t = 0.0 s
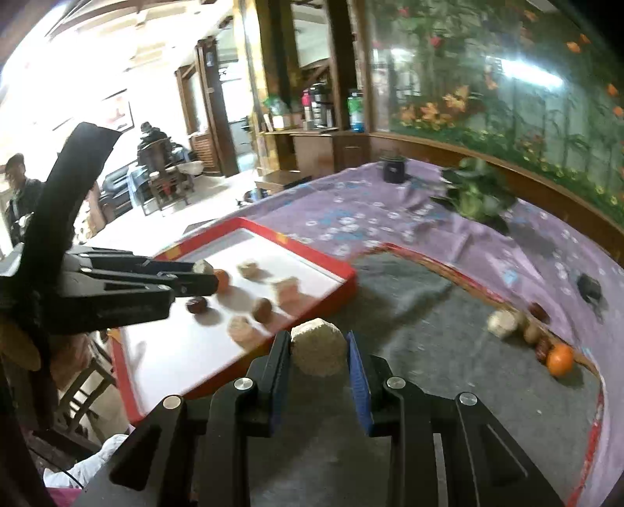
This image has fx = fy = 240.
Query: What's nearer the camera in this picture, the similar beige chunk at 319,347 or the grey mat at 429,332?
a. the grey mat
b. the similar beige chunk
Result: b
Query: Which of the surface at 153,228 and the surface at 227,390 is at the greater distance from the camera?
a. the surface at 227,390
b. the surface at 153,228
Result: b
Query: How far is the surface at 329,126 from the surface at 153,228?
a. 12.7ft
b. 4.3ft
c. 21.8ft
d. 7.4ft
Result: d
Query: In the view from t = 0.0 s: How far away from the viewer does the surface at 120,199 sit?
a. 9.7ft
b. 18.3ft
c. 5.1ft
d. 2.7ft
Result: a
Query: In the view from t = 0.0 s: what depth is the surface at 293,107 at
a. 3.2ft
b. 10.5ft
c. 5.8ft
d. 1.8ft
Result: c
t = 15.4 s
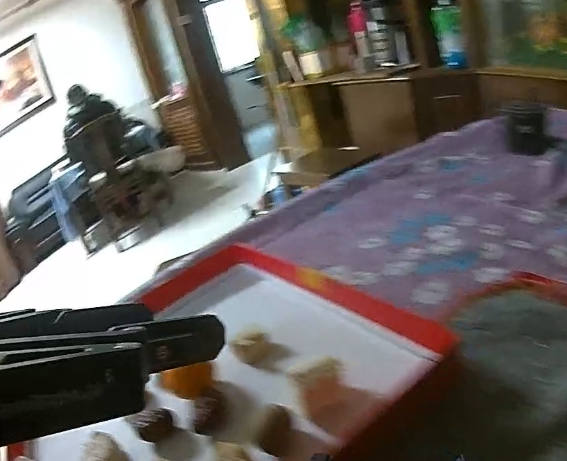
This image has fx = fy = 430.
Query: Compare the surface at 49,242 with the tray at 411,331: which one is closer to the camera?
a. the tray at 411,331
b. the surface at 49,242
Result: a
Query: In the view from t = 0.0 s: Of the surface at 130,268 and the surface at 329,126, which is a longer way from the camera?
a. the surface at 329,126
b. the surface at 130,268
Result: a
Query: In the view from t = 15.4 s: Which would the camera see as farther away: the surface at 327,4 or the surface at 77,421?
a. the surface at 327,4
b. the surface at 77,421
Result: a
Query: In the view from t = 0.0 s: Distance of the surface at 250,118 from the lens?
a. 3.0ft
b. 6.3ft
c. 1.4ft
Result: b
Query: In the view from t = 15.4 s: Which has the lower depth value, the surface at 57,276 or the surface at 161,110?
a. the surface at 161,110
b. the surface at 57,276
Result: b
